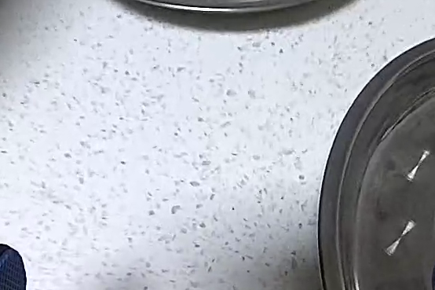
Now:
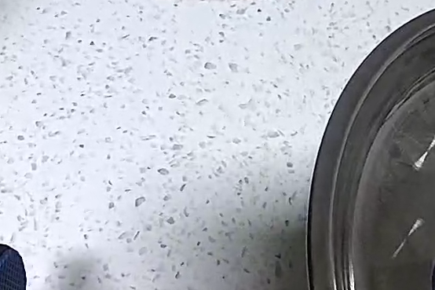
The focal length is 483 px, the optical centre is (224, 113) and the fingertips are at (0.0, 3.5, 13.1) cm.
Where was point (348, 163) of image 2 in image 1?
[350, 175]
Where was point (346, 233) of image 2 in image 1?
[350, 234]
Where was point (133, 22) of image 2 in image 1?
[162, 54]
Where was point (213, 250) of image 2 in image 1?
[238, 248]
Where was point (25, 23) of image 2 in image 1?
[64, 54]
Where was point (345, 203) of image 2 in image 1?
[349, 209]
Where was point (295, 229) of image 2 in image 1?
[307, 231]
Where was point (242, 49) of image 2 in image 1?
[258, 78]
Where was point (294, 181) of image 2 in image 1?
[306, 190]
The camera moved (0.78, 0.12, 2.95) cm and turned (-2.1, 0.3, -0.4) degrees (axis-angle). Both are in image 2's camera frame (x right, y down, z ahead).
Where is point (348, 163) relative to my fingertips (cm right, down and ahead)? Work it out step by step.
Match in image 1: (350, 175)
Lens distortion: small
Corrected for the turn = (350, 175) rotated by (2.1, -0.3, 0.4) degrees = (346, 158)
Parallax in y = 158 - 163 = -5 px, too small to triangulate
Depth by eye ≈ 14.4 cm
Right of the camera = (x - centre x) * depth / focal length = (348 - 224) * 14.4 / 483 = 3.7 cm
Down from the camera = (y - centre y) * depth / focal length = (163 - 113) * 14.4 / 483 = 1.5 cm
Offset = (right, down, depth) - fingertips = (3.7, 1.5, 14.4) - (0.0, 3.5, 13.1) = (3.7, -2.0, 1.3) cm
Between the fingers? no
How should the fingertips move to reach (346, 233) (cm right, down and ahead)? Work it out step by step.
Match in image 1: (350, 234)
Lens distortion: small
Corrected for the turn = (350, 234) rotated by (2.1, -0.3, 0.4) degrees = (345, 216)
Parallax in y = 216 - 233 = -17 px
Pixels from centre = 216 - 113 = 103 px
Depth = (focal length * move down - pixels from centre * move ahead) / parallax = (483 * 0.12 - 103 * 2.95) / (-17) = (57.96 - 303.85) / (-17) = -245.89 / (-17) = 14.5 cm
Right of the camera ≈ 3.8 cm
Down from the camera ≈ 3.8 cm
Offset = (right, down, depth) - fingertips = (3.8, 3.8, 14.5) - (0.0, 3.5, 13.1) = (3.8, 0.3, 1.4) cm
Between the fingers? maybe
